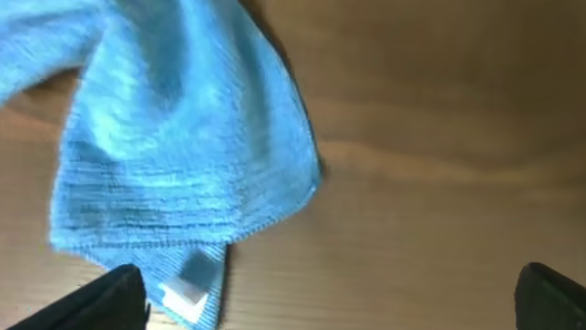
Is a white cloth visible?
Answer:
No
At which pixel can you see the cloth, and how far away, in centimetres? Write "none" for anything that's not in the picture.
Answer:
(x=161, y=121), 21.9 centimeters
